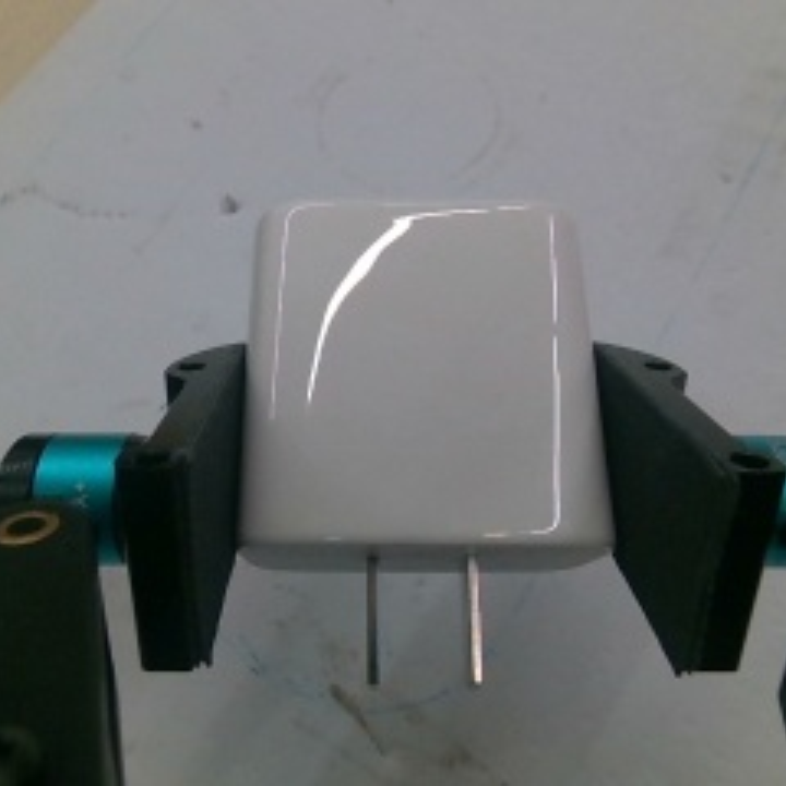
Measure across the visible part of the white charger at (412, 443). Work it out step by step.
Physical span ≈ 4.7 cm
Edges: (243, 443), (600, 443)
Span in the image = 600 - 243 = 357 px
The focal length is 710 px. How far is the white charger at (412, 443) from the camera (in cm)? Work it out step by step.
Distance = focal length · physical span / span in the image = 710 · 4.7 / 357 = 9.3 cm
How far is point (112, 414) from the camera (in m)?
0.174
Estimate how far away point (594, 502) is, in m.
0.090
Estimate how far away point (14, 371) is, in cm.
18.2
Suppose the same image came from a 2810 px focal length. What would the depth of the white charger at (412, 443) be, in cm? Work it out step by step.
Distance = focal length · physical span / span in the image = 2810 · 4.7 / 357 = 37.0 cm
